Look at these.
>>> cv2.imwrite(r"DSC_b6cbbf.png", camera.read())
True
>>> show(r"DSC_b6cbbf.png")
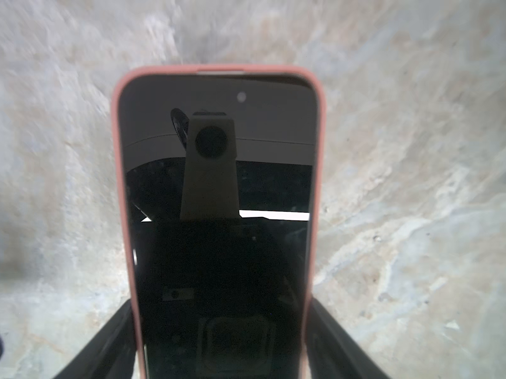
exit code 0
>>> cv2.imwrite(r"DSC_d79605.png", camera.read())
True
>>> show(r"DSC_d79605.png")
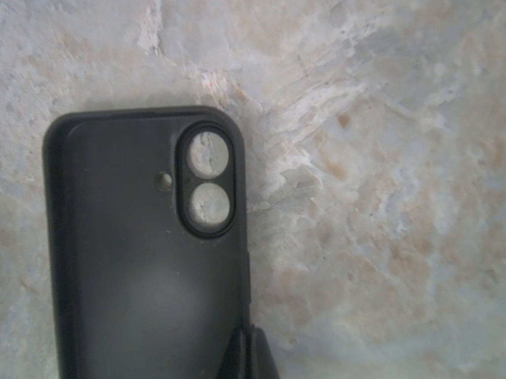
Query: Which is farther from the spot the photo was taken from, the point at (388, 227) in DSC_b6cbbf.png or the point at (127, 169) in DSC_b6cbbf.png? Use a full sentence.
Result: Of the point at (388, 227) in DSC_b6cbbf.png and the point at (127, 169) in DSC_b6cbbf.png, the camera is farther from the point at (388, 227) in DSC_b6cbbf.png.
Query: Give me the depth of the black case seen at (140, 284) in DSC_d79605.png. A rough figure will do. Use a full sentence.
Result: Along the camera's viewing axis, the black case seen at (140, 284) in DSC_d79605.png is 10 centimetres out.
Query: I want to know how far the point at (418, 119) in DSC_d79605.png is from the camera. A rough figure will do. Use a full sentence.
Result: The camera sees the point at (418, 119) in DSC_d79605.png at a depth of 9 centimetres.
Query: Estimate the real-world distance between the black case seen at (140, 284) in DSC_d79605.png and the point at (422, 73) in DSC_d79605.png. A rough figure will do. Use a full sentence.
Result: In the real scene, the black case seen at (140, 284) in DSC_d79605.png and the point at (422, 73) in DSC_d79605.png are separated by 13 centimetres, point to point.
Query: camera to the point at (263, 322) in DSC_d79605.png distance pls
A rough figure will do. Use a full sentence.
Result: The distance from the camera to the point at (263, 322) in DSC_d79605.png is 10 centimetres.
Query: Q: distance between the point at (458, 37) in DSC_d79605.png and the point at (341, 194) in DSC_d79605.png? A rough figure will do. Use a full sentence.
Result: distance from the point at (458, 37) in DSC_d79605.png to the point at (341, 194) in DSC_d79605.png is roughly 7 centimetres
